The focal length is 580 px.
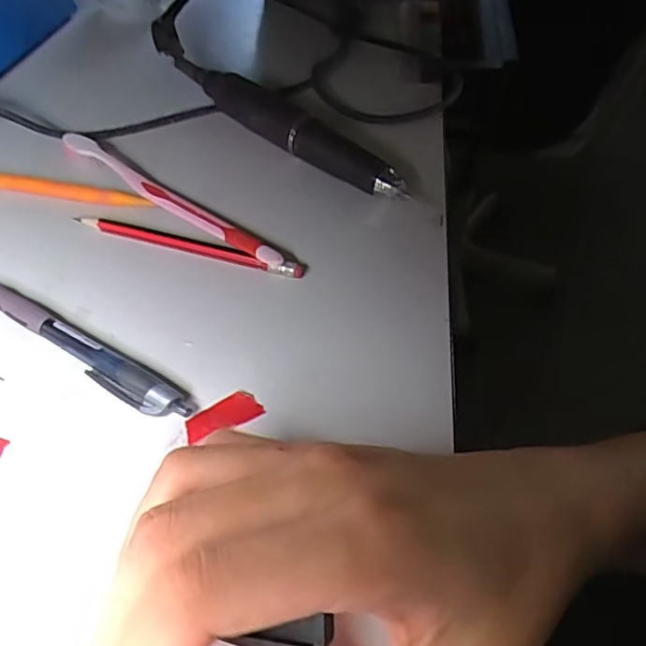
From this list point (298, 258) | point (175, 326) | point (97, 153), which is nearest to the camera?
point (175, 326)

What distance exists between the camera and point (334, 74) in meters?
0.438

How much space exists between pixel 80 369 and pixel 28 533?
71 mm

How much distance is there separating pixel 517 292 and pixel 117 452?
142.3cm

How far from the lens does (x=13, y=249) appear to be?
0.313 meters

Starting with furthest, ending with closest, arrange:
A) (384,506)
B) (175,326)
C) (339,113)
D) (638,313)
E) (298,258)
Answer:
(638,313)
(339,113)
(298,258)
(175,326)
(384,506)

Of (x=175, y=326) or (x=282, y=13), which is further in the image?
(x=282, y=13)

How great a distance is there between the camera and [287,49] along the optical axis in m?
0.460

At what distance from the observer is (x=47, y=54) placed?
51.2 centimetres

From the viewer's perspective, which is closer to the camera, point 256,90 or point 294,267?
point 294,267

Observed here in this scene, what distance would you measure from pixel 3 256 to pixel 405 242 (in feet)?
0.713

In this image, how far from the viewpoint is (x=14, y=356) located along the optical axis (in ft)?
0.876

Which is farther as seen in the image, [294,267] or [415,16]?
[415,16]

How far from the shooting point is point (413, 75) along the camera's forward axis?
44.4cm

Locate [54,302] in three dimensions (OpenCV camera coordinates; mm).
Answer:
(-134, -10, 291)

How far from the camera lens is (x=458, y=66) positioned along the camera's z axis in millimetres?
789

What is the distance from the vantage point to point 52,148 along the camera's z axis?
0.362 metres

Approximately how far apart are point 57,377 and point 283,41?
0.326 metres

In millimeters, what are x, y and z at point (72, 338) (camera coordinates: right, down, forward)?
(-114, 7, 264)

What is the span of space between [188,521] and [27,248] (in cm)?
22.7

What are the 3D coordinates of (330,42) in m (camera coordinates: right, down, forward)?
(0.006, -0.224, 0.465)

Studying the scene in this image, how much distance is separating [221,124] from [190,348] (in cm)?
18.3

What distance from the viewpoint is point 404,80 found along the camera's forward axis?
44.0 centimetres
